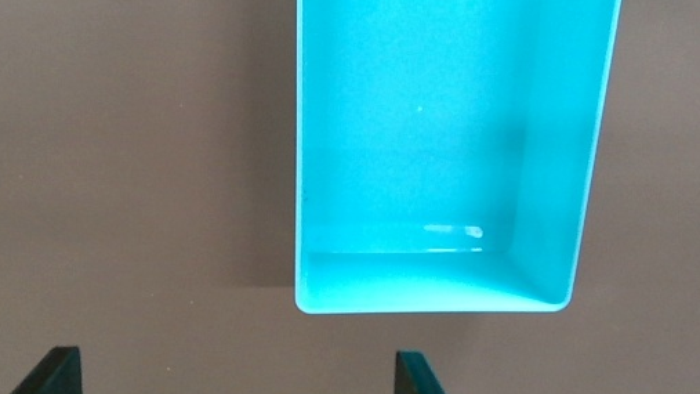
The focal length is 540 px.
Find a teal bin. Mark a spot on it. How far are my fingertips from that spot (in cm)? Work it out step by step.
Where the fingertips would meet: at (242, 362), depth ~ 16.4 cm
Teal bin: at (457, 31), depth ~ 50.1 cm
Ahead = object depth - fingertip depth = 50.1 - 16.4 = 33.7 cm
Right of the fingertips ~ 18.0 cm
Down from the fingertips ~ -18.9 cm
Total distance = sqrt(ahead**2 + right**2 + down**2) = sqrt(33.7**2 + 18.0**2 + (-18.9)**2) = 42.6 cm
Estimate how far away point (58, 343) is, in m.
0.59
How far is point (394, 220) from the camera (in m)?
0.55
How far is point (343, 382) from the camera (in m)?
0.61
